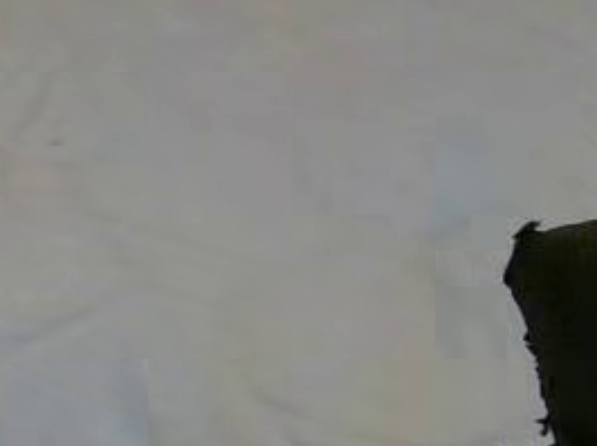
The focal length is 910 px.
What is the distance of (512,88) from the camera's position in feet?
1.735

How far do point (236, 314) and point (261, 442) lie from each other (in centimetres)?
6.0

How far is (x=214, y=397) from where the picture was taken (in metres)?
0.359

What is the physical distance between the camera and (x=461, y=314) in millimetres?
399

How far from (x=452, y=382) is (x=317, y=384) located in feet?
0.172

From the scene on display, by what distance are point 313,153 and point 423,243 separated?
81 millimetres

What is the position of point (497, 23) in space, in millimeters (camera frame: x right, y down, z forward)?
(121, -124, 586)

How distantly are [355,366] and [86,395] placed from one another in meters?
0.108

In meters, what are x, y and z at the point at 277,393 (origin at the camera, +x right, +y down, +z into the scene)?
(-0.009, 0.067, 0.363)

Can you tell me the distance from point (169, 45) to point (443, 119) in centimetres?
17.2

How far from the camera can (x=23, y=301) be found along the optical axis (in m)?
0.387

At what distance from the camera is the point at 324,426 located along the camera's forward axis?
1.167 ft

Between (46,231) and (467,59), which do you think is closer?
(46,231)

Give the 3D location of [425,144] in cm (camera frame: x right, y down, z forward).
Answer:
(6.4, -4.1, 48.8)

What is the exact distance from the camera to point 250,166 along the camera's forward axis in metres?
0.466

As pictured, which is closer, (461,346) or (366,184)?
(461,346)

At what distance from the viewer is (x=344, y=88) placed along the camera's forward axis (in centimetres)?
52.4

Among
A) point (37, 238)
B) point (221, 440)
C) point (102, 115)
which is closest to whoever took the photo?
point (221, 440)

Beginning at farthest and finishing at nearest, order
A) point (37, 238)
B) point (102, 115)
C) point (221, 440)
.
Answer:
point (102, 115)
point (37, 238)
point (221, 440)

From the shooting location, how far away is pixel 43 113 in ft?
1.622

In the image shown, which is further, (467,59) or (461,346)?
(467,59)

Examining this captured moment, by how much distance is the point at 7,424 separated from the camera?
1.129ft

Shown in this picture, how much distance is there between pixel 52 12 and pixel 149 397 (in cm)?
32.5
